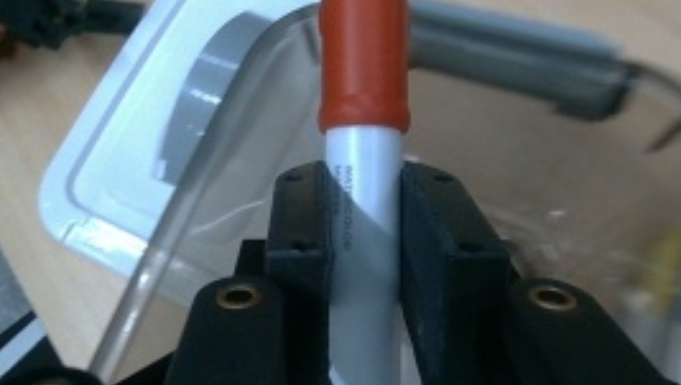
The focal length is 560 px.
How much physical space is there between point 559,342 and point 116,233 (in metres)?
0.300

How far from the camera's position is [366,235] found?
0.096m

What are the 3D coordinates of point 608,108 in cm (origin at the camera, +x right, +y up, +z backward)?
(9.3, 2.9, -19.8)

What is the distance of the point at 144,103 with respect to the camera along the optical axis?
1.156 feet

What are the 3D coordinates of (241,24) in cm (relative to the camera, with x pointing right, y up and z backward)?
(-6.0, 10.0, -32.6)

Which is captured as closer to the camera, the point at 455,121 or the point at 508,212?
the point at 455,121

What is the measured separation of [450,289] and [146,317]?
13.2 cm

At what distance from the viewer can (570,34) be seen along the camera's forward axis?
206mm

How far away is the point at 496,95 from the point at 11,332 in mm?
370

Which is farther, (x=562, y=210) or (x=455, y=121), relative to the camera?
(x=562, y=210)

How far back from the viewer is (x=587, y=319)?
69 mm

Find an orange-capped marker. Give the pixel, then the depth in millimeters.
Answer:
(360, 121), 99 millimeters

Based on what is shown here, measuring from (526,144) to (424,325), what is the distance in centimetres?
17.2

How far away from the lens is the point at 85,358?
0.304 meters

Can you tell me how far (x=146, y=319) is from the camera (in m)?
0.178

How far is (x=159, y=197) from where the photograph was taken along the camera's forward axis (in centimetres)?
32.5

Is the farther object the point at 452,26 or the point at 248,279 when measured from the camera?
the point at 452,26

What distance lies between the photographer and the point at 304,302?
0.077 m
